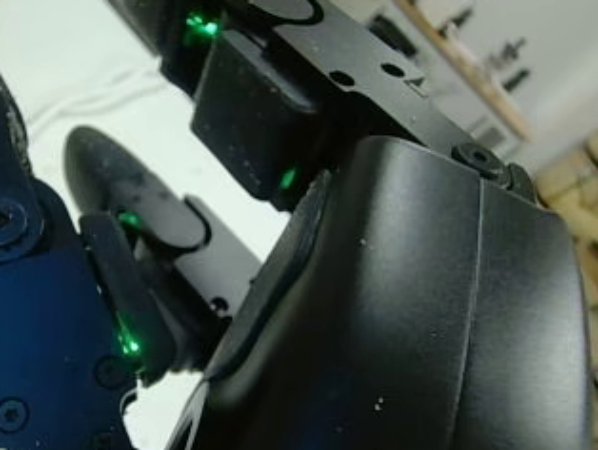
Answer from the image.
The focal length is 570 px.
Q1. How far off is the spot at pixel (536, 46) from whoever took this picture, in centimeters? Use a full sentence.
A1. The distance between the lens and the spot at pixel (536, 46) is 331.9 cm.

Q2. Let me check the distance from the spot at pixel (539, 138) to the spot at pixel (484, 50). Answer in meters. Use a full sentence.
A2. From the spot at pixel (539, 138) to the spot at pixel (484, 50) it is 0.554 m.

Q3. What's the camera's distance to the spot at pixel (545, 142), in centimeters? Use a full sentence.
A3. The camera sees the spot at pixel (545, 142) at a depth of 325.6 cm.

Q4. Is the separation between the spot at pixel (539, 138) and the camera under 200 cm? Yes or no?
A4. no

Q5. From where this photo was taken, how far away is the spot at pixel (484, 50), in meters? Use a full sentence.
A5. The camera sees the spot at pixel (484, 50) at a depth of 3.384 m.

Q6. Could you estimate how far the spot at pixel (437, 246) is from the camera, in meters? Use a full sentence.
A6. The spot at pixel (437, 246) has a depth from the camera of 0.070 m.

